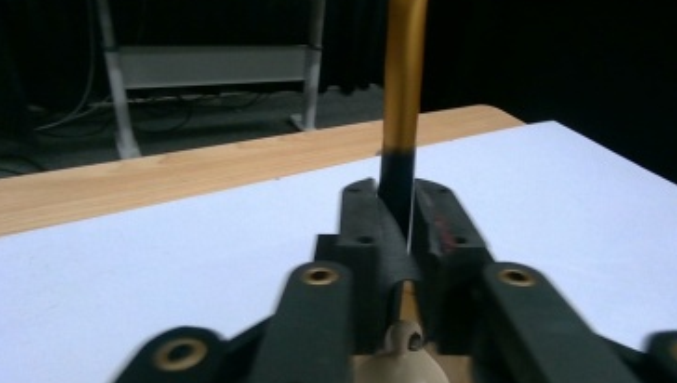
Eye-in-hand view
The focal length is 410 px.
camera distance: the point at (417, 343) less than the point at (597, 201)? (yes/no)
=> yes
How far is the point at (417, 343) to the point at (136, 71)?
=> approx. 1563 millimeters
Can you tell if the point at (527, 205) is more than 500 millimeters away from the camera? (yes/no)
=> no
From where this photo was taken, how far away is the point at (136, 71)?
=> approx. 1404 millimeters
